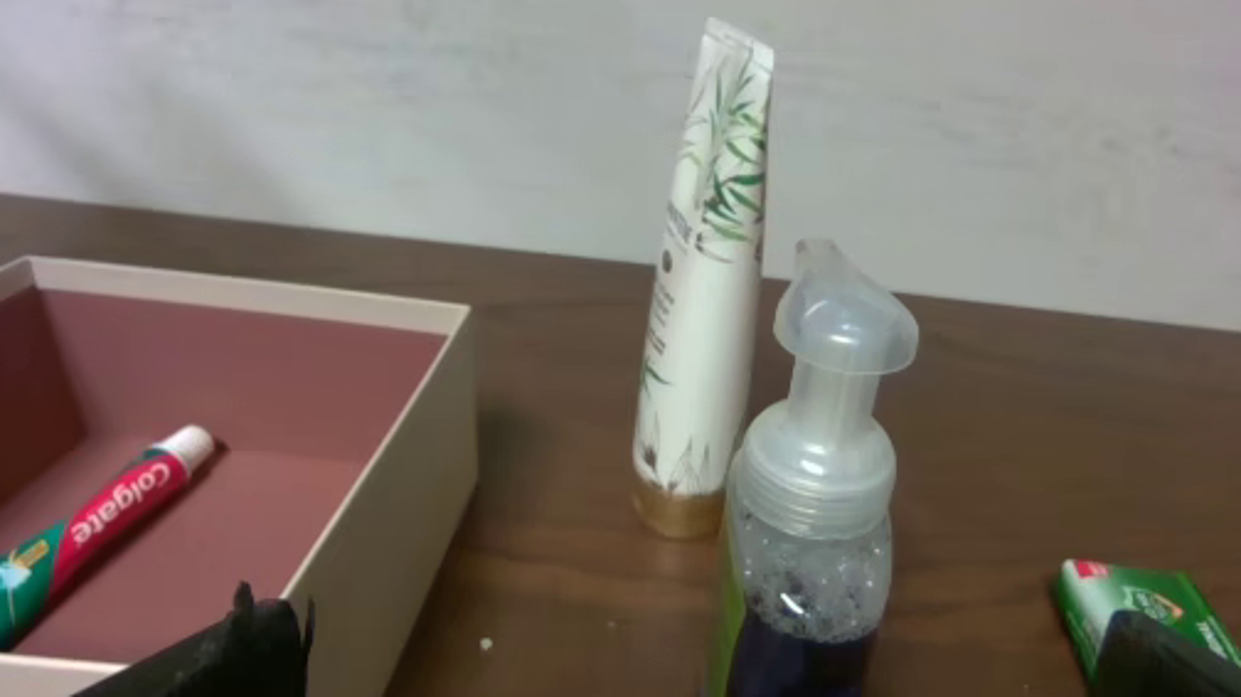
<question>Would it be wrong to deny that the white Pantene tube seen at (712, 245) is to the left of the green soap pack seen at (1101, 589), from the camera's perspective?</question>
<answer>yes</answer>
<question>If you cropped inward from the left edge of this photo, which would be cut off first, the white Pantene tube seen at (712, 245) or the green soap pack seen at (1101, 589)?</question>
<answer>the white Pantene tube</answer>
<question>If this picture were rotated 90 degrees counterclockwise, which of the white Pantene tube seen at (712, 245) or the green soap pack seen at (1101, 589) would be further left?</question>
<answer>the white Pantene tube</answer>
